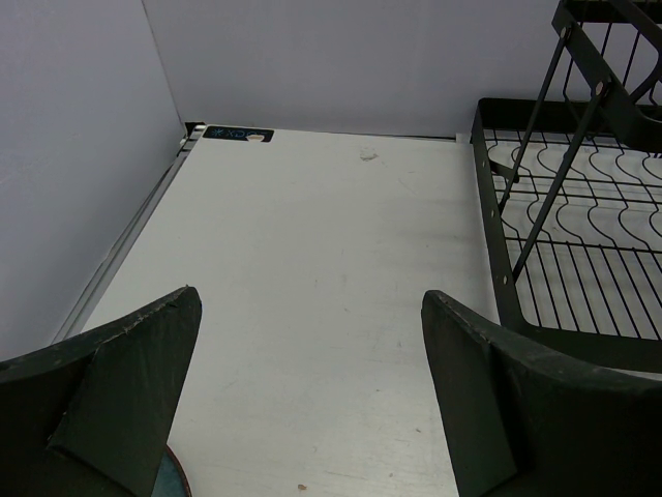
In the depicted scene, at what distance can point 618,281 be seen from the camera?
0.432 m

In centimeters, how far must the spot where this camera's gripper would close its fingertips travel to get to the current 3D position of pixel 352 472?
23.8

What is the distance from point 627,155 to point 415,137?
301 mm

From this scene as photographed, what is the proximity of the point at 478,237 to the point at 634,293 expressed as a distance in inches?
6.58

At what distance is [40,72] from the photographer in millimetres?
399

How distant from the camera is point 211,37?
576 millimetres

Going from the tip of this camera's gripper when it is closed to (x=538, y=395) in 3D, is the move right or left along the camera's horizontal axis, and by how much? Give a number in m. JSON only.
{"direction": "right", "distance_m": 0.041}

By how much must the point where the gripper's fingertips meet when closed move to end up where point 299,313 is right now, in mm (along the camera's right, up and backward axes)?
(-19, -46, -274)

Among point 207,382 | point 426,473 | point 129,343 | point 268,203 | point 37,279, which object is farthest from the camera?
point 268,203

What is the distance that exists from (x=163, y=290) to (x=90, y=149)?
0.196m

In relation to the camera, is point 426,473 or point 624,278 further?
point 624,278

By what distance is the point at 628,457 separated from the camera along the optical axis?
0.170 ft

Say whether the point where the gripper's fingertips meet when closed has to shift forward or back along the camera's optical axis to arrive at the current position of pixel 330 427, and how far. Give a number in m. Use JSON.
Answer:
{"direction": "forward", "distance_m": 0.198}

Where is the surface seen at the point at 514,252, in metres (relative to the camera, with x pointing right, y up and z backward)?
(0.214, 0.000, -0.451)

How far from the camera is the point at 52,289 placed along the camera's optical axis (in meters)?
0.444

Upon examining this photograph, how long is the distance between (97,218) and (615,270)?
0.610m

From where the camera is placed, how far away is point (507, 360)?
80 mm

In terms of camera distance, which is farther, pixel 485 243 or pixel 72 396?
pixel 485 243

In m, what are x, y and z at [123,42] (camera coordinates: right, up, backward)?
(-0.256, 0.269, -0.516)

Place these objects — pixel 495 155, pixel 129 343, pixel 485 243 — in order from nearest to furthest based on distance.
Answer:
pixel 129 343 < pixel 485 243 < pixel 495 155

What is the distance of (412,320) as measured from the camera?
415 mm

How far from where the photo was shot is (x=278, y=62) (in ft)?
1.950

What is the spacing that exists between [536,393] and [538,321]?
378 millimetres

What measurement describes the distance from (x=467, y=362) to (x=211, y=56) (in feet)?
2.036

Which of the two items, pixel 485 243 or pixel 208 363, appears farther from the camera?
pixel 485 243

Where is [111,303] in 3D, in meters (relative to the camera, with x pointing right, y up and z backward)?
(-0.226, -0.055, -0.430)

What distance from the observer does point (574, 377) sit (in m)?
0.067
